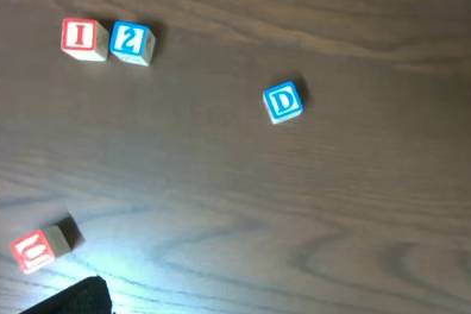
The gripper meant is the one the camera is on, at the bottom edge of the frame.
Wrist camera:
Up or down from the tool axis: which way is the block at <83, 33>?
up
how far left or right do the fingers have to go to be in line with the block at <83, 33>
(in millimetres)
193 millimetres to the left
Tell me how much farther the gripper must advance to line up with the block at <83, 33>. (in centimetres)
29.4 centimetres
